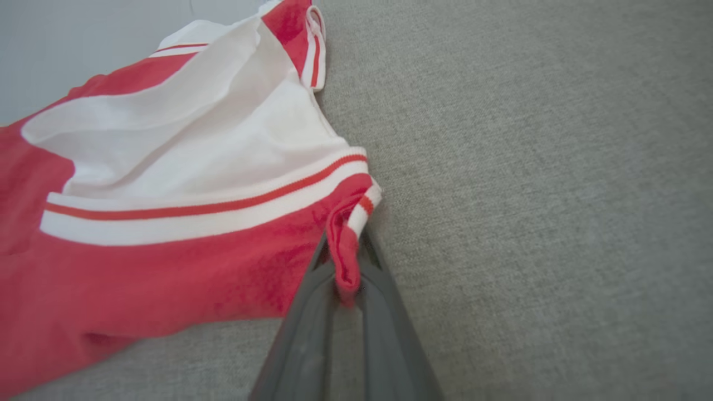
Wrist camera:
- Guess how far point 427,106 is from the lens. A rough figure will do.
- 13 centimetres
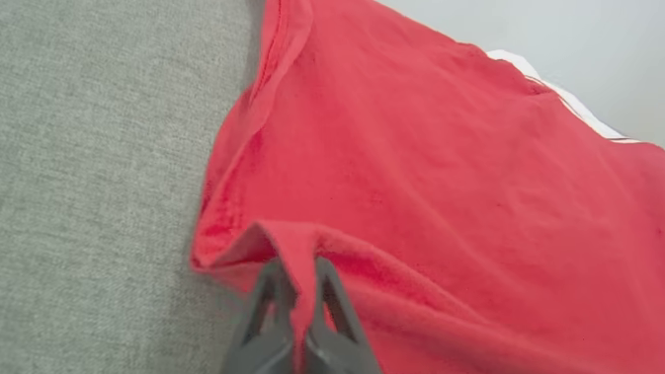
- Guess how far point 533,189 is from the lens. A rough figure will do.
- 28 centimetres
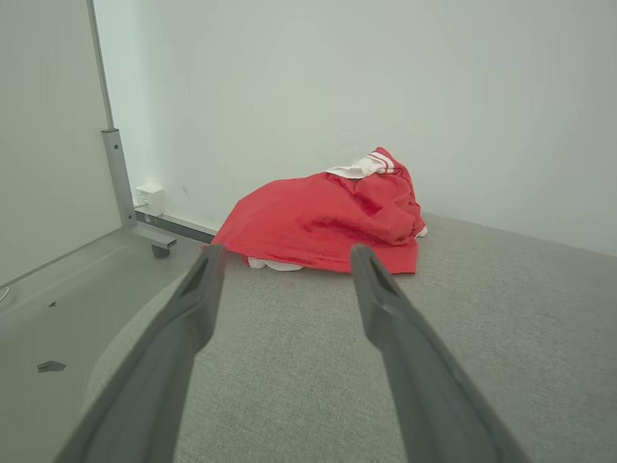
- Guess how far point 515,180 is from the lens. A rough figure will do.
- 66 centimetres
